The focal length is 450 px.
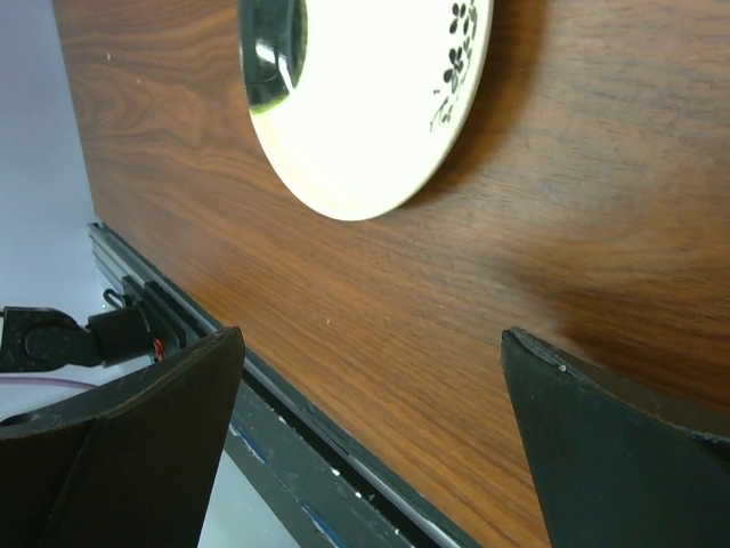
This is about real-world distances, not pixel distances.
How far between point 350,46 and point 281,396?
0.254 metres

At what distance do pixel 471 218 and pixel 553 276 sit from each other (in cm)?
3.8

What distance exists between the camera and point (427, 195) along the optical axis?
184 millimetres

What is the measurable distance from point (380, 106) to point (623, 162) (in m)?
0.099

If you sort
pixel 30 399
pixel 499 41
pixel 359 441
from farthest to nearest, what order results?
pixel 30 399
pixel 359 441
pixel 499 41

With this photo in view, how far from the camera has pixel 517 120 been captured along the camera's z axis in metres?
0.148

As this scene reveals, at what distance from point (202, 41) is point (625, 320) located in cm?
30.4

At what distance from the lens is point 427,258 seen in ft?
0.633

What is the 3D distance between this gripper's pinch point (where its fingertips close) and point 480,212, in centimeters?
6.2

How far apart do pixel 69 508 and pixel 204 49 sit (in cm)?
30.6

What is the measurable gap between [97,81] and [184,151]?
0.246 metres

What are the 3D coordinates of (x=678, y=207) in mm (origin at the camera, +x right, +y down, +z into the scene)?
(82, -20, 120)

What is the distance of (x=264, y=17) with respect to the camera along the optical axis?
0.218 metres

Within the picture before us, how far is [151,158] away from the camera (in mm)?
430

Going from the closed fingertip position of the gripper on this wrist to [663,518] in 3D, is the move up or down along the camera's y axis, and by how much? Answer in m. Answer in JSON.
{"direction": "down", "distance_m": 0.018}

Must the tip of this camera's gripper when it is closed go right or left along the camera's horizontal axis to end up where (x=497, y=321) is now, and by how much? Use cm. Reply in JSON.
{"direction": "right", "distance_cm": 4.9}

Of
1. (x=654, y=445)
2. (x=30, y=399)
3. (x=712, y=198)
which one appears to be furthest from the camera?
(x=30, y=399)

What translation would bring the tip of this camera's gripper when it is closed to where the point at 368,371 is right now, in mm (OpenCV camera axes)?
(-1, 31, 96)

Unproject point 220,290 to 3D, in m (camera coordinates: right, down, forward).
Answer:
(-0.129, 0.008, 0.376)

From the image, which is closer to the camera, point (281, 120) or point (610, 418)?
point (610, 418)

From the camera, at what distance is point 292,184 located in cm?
22.2

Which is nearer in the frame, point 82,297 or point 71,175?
point 71,175

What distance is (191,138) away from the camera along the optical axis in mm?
349

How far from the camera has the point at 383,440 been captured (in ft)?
0.824

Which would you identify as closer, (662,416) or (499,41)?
(662,416)

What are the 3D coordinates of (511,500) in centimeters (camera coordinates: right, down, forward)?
(5.9, 9.4, 19.1)

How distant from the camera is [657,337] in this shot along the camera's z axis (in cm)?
13.2
